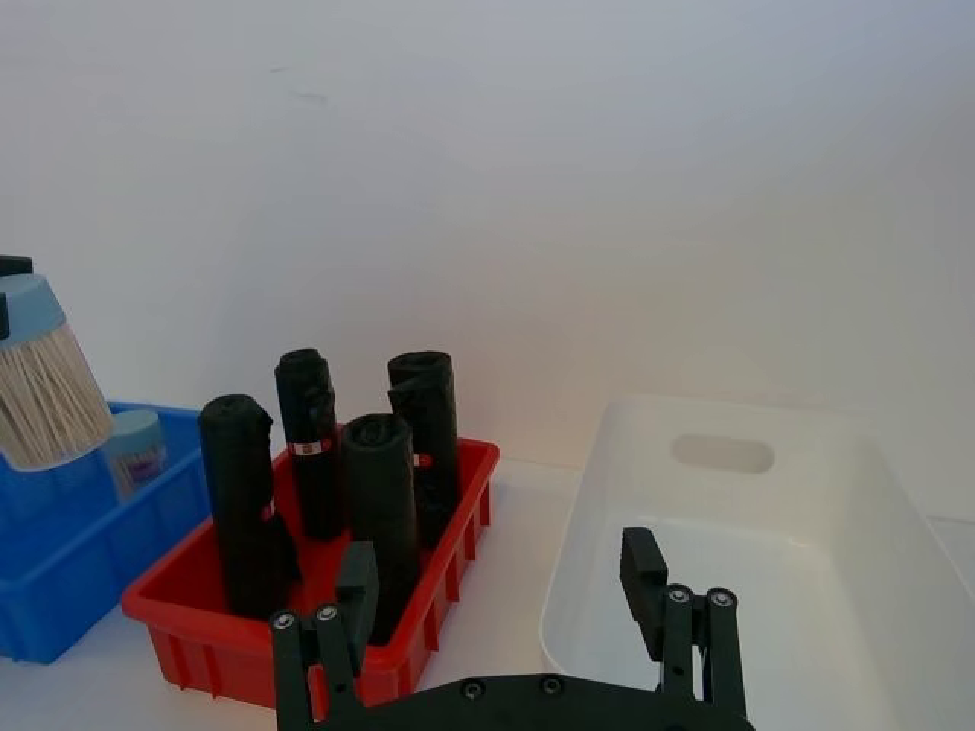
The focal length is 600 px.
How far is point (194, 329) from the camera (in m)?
0.68
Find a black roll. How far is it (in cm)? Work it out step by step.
Pixel: (259, 559)
Edge pixels: (213, 513), (273, 503)
Apparent size = sqrt((273 - 213)^2 + (513 - 503)^2) = 61 px
True size ≈ 3.7 cm
Distance from the camera = focal length * true size / apparent size = 600 * 3.7 / 61 = 36.4 cm
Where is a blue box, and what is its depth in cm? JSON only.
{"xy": [76, 544], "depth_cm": 39.2}
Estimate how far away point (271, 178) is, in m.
0.58
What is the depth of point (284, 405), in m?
0.46
